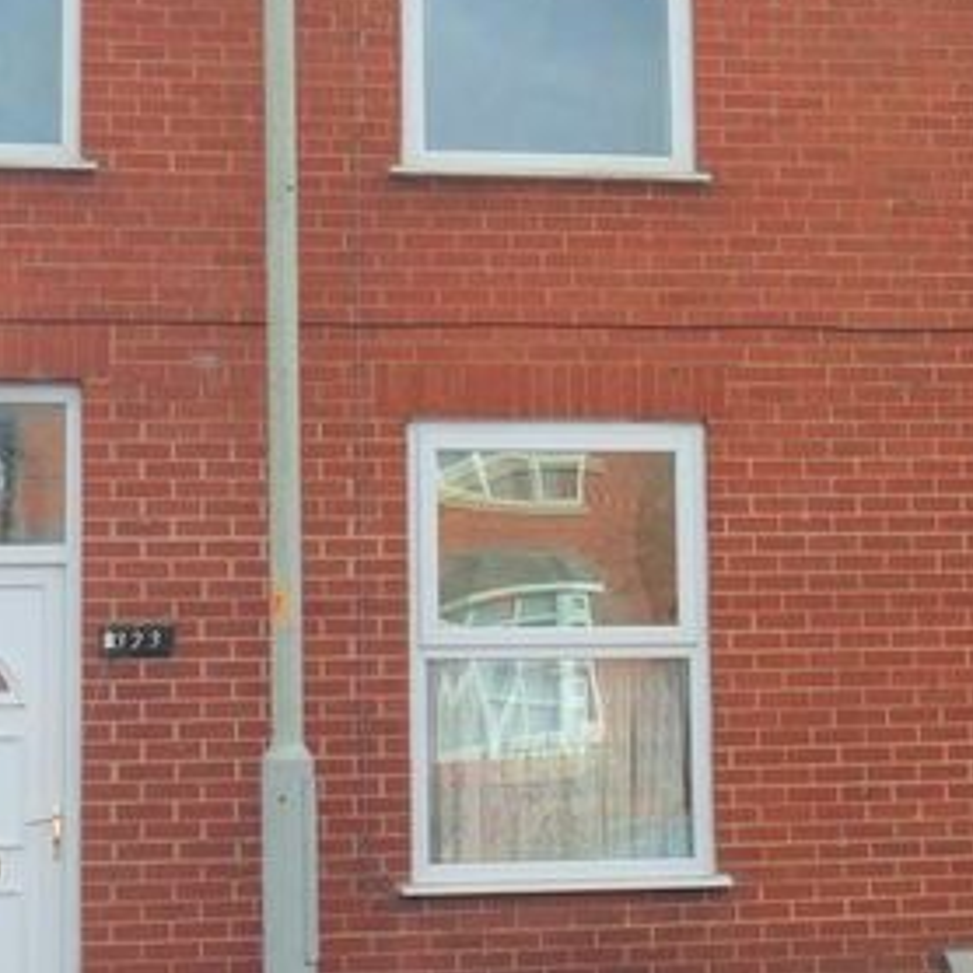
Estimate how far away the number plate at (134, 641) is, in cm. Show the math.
Opposite edges: (100, 641), (177, 640)
Physical size ≈ 28.7 cm
Size in pixels = √((177 − 100)² + (641 − 640)²) = 77 px
Focal length ≈ 2900 px
Depth = focal length × physical size / size in pixels = 2900 × 28.7 / 77 = 1080.9 cm
